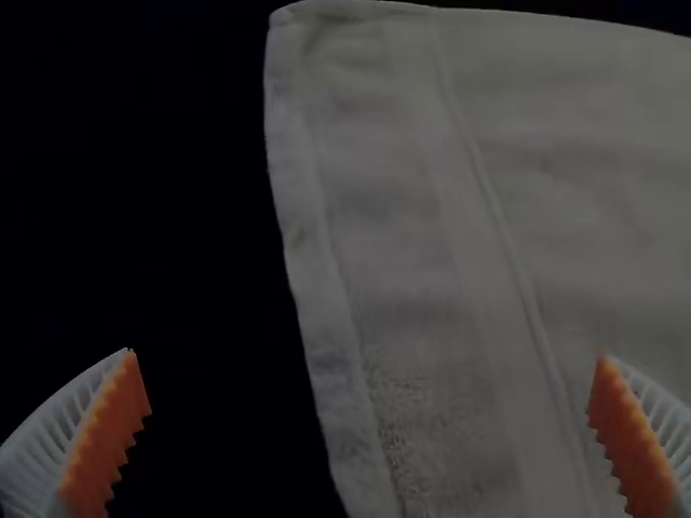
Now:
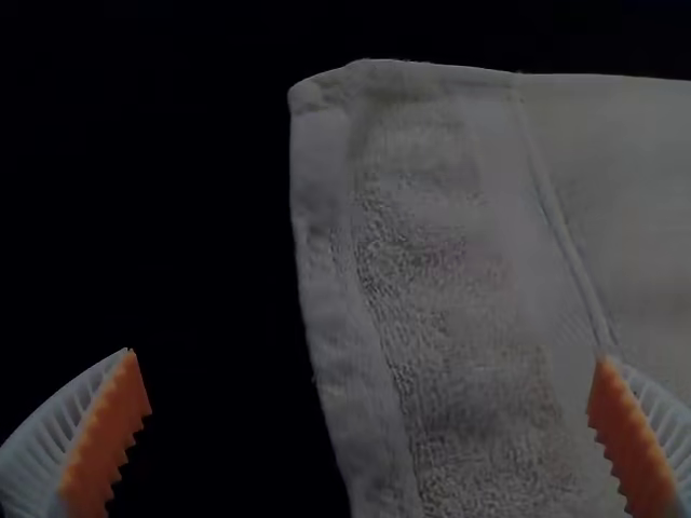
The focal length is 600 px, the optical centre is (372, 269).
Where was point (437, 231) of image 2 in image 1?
[358, 94]
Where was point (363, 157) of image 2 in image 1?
[313, 52]
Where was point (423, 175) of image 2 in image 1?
[353, 63]
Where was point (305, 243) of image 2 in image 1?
[269, 97]
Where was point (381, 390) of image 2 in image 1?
[308, 179]
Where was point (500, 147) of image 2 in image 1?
[411, 50]
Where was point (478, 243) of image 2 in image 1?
[386, 102]
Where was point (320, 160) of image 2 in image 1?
[284, 53]
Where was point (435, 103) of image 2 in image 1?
[368, 23]
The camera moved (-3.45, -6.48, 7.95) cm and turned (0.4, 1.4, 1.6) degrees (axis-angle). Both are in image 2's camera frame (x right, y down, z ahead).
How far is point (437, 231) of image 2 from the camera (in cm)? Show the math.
In image 1: (358, 94)
Lens distortion: too large to triangulate
Depth ≈ 17.7 cm
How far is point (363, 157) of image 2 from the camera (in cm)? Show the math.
In image 1: (313, 52)
Lens distortion: too large to triangulate
Depth ≈ 18.4 cm
